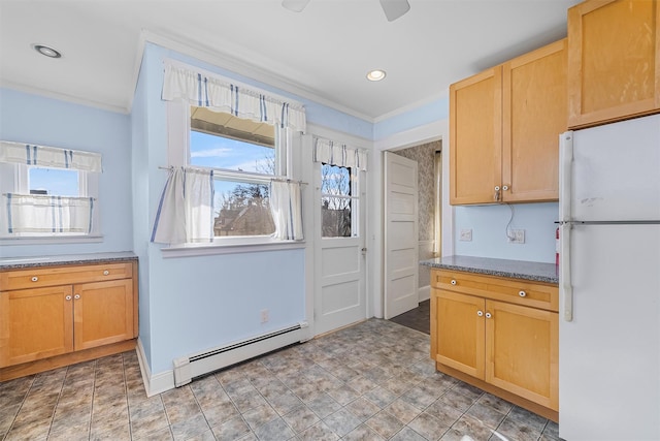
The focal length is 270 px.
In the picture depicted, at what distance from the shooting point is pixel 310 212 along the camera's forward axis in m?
2.91

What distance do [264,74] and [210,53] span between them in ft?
1.57

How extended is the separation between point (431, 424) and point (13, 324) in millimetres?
3233

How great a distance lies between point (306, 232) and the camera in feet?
9.41

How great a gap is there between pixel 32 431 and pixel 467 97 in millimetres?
3772

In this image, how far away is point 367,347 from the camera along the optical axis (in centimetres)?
271

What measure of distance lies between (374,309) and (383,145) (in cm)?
214

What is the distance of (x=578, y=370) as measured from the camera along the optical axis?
4.80 feet

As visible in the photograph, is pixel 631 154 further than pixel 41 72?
No

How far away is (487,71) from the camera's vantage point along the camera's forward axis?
2148mm

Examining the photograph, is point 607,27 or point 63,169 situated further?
point 63,169

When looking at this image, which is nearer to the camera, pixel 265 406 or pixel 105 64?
pixel 265 406

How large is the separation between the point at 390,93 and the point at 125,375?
3.59 metres

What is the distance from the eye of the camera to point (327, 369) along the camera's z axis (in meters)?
2.31

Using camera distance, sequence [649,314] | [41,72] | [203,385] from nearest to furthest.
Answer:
1. [649,314]
2. [203,385]
3. [41,72]

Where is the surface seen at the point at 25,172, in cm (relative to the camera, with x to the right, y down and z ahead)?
(-303, -47, 269)

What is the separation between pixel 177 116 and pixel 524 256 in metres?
3.04

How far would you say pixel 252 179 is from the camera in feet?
8.21

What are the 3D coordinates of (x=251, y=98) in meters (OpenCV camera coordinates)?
(-0.70, -1.08, 2.41)

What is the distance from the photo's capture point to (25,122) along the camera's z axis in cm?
270

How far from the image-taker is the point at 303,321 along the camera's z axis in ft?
9.30

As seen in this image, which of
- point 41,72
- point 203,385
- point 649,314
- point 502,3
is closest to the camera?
point 649,314

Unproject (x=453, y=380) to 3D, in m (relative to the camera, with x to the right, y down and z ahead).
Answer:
(0.97, 1.26, 2.14)
